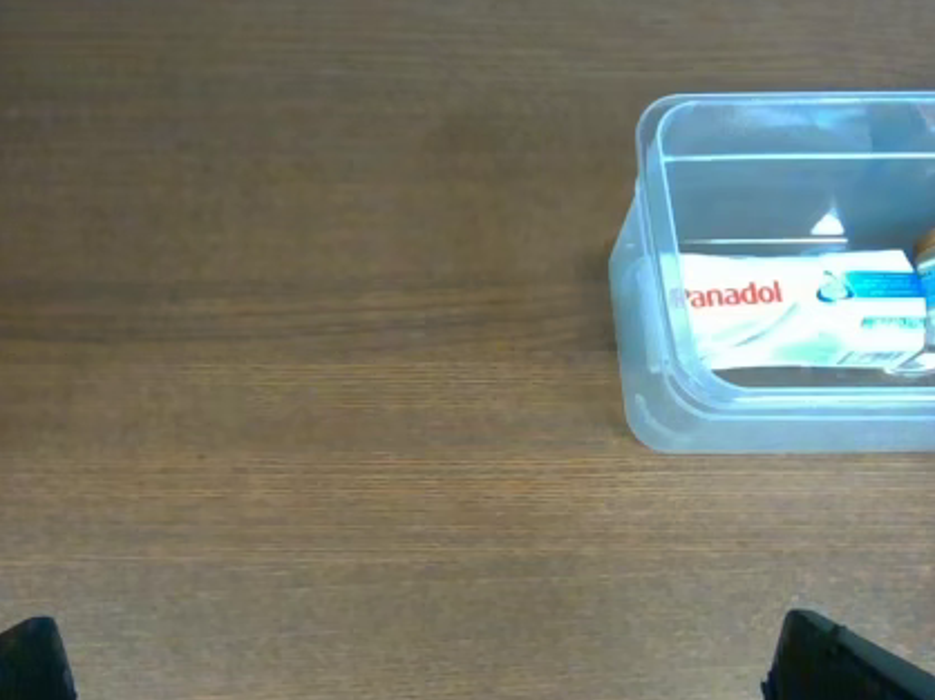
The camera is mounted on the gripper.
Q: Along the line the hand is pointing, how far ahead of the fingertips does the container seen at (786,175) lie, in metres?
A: 0.269 m
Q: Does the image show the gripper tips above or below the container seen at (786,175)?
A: below
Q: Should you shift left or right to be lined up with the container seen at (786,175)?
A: right
